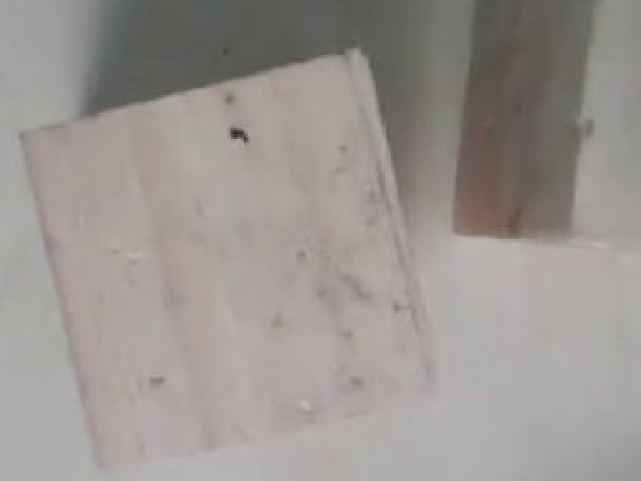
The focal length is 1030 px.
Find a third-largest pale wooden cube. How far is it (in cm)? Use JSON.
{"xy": [223, 232], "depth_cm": 17.1}
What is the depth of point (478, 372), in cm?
23.3
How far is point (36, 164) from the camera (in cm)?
17.4
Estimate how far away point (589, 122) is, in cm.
15.2
